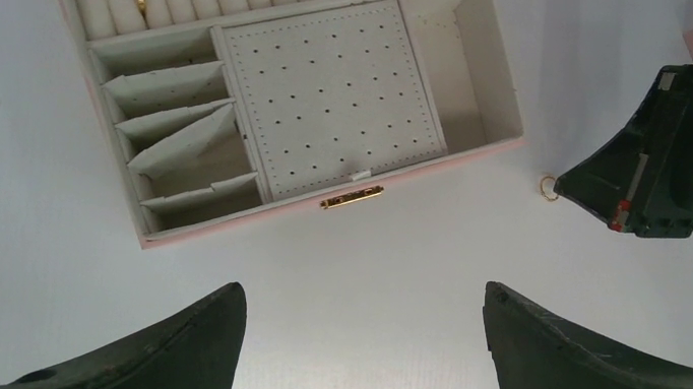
> If I wanted my jaws lined up with the box at [274, 107], how far would I slide sideways? Measure in cm. Round it.
5 centimetres to the left
> If we only count the gripper's forward direction, how far is the box at [274, 107] from the fingertips? Measure in cm. Round it.
12 centimetres
> Verify: TCP axis passes within 2 centimetres of the gold hinge at [370, 193]. True or false?
false
